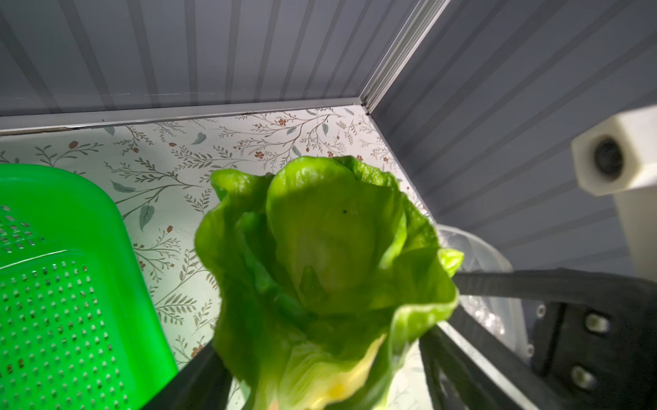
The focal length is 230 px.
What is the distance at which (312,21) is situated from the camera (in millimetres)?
383

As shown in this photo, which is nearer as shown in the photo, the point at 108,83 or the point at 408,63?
the point at 108,83

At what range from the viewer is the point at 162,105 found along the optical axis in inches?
14.78

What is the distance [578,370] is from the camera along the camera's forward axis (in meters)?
0.095

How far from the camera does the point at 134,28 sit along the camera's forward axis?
0.280 metres

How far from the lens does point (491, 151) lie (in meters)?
0.452

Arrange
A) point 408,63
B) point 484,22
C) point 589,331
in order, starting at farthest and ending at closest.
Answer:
point 408,63
point 484,22
point 589,331

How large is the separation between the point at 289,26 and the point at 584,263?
61.4 centimetres

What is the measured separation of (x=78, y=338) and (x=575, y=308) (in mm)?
378

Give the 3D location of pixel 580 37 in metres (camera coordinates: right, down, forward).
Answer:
(0.359, -0.224, 0.328)

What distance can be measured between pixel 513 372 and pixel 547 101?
0.445m

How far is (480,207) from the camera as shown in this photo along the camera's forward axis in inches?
19.48

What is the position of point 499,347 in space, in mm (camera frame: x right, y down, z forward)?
(80, 62, 108)

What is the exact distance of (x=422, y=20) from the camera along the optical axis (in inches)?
18.56

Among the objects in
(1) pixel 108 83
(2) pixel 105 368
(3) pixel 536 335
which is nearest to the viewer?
(3) pixel 536 335

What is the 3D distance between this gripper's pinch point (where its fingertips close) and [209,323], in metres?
0.238

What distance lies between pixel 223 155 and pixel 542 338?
0.397m

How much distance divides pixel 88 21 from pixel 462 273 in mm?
426

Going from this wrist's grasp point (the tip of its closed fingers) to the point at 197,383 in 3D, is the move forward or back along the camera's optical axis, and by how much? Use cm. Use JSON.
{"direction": "back", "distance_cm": 2.8}

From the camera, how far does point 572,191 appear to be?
37.7 centimetres

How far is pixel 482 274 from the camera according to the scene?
11.9 cm

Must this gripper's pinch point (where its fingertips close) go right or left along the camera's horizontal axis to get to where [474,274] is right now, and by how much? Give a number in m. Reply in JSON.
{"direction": "right", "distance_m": 0.077}

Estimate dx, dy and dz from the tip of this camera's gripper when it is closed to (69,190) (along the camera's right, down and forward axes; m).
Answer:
(-0.224, -0.063, 0.106)

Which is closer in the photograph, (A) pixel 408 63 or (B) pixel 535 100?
(B) pixel 535 100

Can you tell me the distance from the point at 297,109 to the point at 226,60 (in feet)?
0.511

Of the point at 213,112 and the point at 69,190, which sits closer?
the point at 69,190

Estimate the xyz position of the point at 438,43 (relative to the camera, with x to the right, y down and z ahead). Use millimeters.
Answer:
(228, -313, 475)
